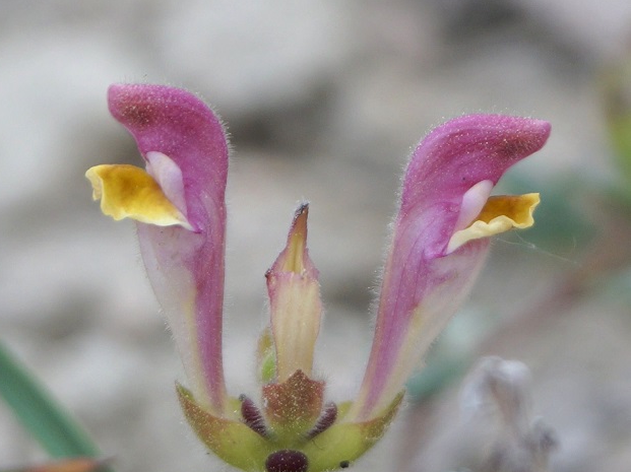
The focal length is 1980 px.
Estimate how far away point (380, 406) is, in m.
0.161
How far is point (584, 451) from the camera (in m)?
0.267
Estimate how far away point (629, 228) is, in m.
0.262
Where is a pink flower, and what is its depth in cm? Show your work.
Location: (178, 218)
Opposite edges: (153, 87), (214, 411)
Apparent size = sqrt((214 - 153)**2 + (411 - 87)**2) = 330 px
Physical size ~ 2.6 cm
Distance = focal length * physical size / apparent size = 1980 * 2.6 / 330 = 15.6 cm
